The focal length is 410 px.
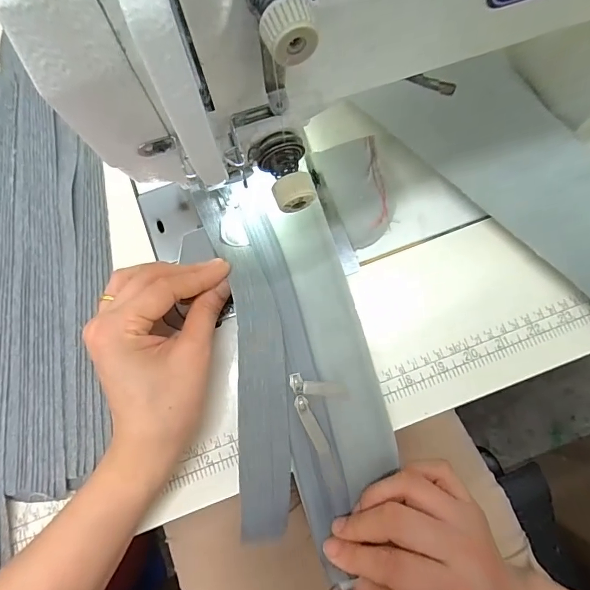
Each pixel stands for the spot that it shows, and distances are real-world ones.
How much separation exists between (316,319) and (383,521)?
0.446ft

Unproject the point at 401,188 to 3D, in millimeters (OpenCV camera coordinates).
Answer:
(83, -83, 317)

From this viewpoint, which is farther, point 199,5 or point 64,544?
point 64,544

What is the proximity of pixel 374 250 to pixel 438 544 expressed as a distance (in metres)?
0.20

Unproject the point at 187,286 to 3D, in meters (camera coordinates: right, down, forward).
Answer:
(-0.068, -0.005, 0.256)

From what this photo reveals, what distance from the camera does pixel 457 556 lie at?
234 mm

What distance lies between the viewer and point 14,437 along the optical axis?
10.83 inches

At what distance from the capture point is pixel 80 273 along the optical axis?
30.2 centimetres

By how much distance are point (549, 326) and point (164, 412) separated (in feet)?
0.90

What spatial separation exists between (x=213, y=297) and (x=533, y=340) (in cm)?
23.3

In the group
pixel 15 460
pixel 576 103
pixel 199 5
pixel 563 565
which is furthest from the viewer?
pixel 563 565

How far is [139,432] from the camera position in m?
0.23

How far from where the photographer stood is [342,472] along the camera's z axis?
0.28 m

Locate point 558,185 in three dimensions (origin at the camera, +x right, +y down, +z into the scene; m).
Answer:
(0.188, -0.078, 0.290)

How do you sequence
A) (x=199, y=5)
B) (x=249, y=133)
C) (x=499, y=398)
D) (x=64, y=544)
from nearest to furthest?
1. (x=199, y=5)
2. (x=249, y=133)
3. (x=64, y=544)
4. (x=499, y=398)

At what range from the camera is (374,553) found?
0.803ft

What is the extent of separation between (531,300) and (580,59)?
0.16 m

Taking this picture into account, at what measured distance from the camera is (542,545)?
1.772 feet

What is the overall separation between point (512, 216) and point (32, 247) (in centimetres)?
35.7

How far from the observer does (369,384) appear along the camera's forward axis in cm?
28.8

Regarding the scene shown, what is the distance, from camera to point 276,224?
1.012ft

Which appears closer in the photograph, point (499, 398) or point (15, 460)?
point (15, 460)
